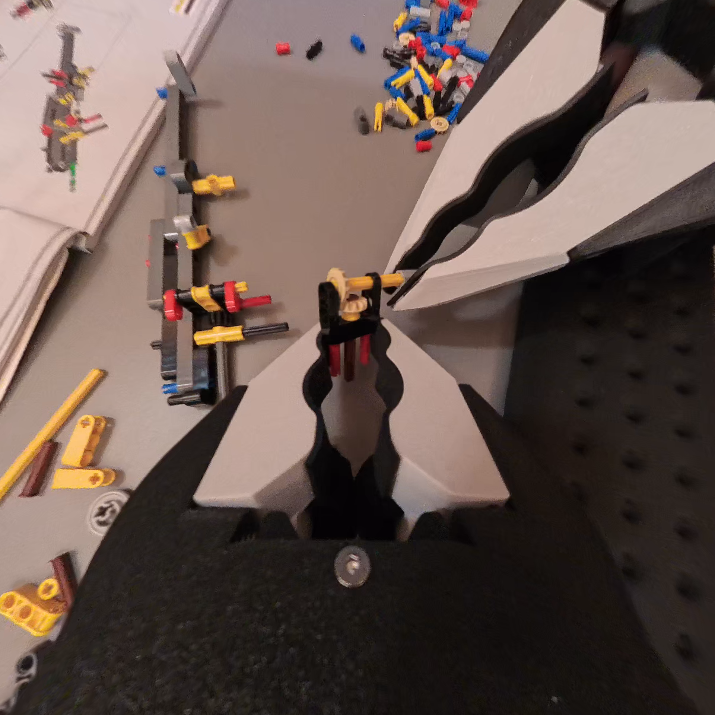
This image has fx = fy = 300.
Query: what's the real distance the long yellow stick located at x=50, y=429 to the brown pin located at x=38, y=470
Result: 18 millimeters
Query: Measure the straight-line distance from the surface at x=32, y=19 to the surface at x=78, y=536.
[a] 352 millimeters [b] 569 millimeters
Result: a
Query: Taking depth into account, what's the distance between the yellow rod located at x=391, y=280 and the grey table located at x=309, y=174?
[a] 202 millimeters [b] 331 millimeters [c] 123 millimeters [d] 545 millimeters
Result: c
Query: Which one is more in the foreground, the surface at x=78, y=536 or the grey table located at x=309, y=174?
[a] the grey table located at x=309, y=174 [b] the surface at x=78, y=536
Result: b
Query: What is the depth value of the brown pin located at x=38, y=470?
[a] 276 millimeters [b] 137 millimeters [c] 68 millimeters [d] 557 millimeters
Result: b
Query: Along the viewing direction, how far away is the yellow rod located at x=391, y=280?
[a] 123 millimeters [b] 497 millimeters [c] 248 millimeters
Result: a
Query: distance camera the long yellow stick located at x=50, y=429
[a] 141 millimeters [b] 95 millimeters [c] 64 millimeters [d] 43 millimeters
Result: a
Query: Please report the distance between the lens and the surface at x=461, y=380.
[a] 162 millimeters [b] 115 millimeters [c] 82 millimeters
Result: a
